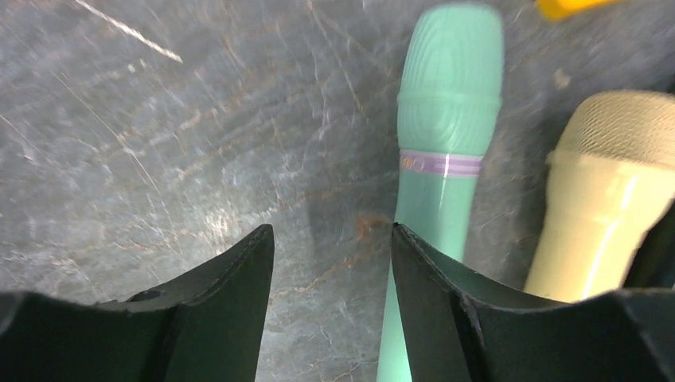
How do the spot at pixel <426, 309> and the spot at pixel <579, 156> compare, which is closer to the camera?
1. the spot at pixel <579, 156>
2. the spot at pixel <426, 309>
-> 2. the spot at pixel <426, 309>
Tell me the distance from the camera to the spot at pixel <474, 60>.
1. 13 in
2. 9 in
3. 6 in
-> 3. 6 in
Where along the depth axis is the spot at pixel <436, 29>, counting from the camera?
1. 2 in
2. 3 in
3. 6 in
4. 1 in
-> 3. 6 in
The spot at pixel <485, 25> is how far from the camera?
1. 6 in
2. 4 in
-> 1. 6 in
Checking: how far is the spot at pixel <574, 172> from my camera right now?
1. 10 in
2. 6 in
-> 2. 6 in
